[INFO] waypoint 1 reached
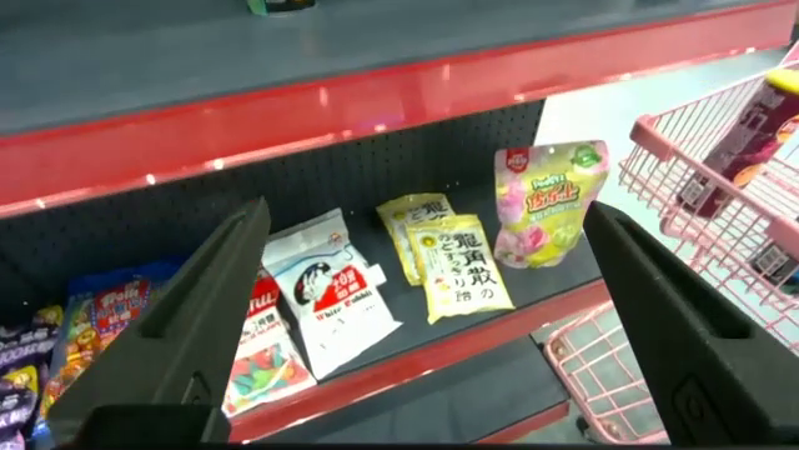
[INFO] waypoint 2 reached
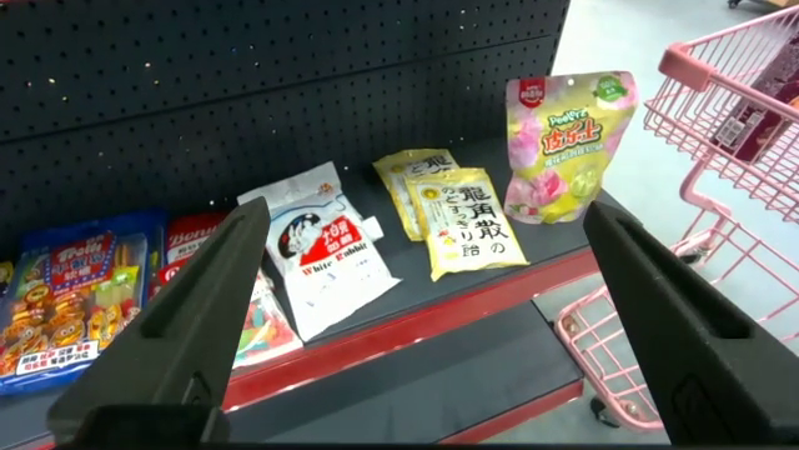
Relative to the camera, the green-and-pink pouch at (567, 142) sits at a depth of 52.8cm.
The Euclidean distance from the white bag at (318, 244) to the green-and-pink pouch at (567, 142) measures 34.5cm.
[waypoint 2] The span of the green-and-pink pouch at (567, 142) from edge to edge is 15.2cm.
